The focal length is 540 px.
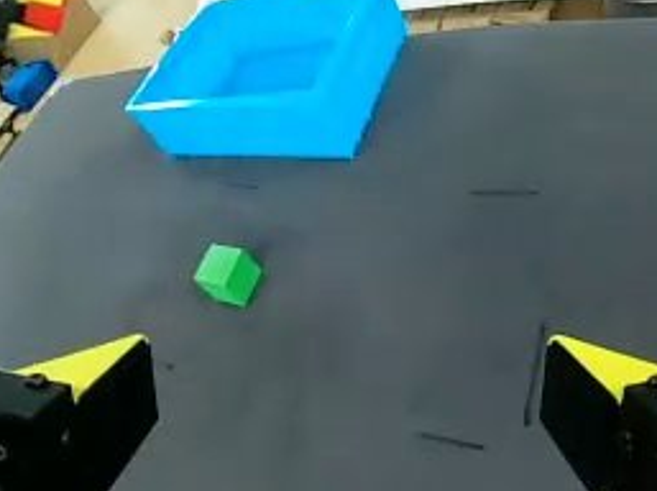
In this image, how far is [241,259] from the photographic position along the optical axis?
1.204 feet

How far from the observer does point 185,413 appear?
1.136 ft

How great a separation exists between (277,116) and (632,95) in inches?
10.24

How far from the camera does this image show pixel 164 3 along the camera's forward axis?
242.6 centimetres

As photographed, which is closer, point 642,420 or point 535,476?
point 642,420

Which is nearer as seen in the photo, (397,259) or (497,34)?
(397,259)

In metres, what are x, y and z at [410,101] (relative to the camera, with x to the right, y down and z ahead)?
(0.065, -0.115, 0.420)

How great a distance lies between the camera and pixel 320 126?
15.29 inches

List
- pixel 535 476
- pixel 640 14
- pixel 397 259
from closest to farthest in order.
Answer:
pixel 535 476, pixel 397 259, pixel 640 14

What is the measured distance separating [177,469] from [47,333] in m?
0.217

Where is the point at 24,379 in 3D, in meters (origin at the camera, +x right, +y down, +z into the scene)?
(-0.052, 0.025, 0.080)

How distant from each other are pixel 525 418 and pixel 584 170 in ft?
0.529

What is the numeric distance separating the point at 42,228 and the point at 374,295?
42.7cm

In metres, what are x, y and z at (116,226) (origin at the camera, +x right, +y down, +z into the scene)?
(-0.205, -0.013, 0.497)

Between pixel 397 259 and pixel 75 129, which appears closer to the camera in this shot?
pixel 397 259

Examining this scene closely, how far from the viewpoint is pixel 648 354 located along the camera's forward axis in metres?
0.236

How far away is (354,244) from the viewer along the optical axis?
36.4 centimetres

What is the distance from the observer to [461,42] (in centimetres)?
43.3

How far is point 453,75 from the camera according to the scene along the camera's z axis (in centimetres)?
41.5

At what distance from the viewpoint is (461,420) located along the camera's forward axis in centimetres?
26.7

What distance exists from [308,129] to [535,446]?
270 mm

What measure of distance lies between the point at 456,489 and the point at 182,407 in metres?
0.190

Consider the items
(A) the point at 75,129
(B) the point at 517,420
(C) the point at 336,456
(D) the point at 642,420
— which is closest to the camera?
(D) the point at 642,420
